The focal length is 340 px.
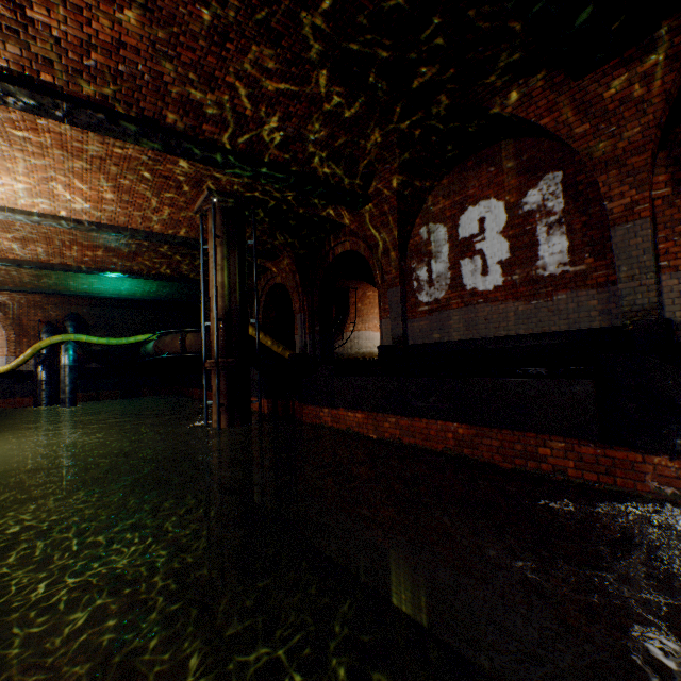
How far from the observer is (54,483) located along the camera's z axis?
16.7 m

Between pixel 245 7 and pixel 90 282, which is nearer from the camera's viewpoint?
pixel 245 7

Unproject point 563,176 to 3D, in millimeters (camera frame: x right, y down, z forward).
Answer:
(4020, -2965, 6141)

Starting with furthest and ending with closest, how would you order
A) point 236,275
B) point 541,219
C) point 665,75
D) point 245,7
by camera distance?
point 236,275
point 541,219
point 665,75
point 245,7

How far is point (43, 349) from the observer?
17.4 metres

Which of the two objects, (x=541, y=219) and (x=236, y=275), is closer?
(x=541, y=219)

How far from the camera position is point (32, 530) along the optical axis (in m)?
12.6

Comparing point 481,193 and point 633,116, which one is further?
point 481,193

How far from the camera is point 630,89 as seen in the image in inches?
189

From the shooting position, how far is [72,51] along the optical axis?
177 inches

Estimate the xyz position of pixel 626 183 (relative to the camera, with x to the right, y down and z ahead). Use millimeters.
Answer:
(4382, -2407, 5223)

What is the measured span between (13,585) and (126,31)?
13.3 metres

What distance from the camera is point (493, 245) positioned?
23.6ft

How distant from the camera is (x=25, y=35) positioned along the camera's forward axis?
426cm

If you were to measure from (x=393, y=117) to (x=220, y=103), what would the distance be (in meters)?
3.02

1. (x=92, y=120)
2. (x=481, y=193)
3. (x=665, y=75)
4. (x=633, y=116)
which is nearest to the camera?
(x=665, y=75)

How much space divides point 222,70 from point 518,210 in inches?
226

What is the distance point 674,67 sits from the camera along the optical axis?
445 centimetres

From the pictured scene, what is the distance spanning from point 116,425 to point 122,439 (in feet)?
3.11

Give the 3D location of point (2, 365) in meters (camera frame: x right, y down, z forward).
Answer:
(-18.46, 1.37, 18.61)

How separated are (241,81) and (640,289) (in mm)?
6873

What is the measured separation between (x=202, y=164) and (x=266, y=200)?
2.63 metres

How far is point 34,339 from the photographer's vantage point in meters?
19.5
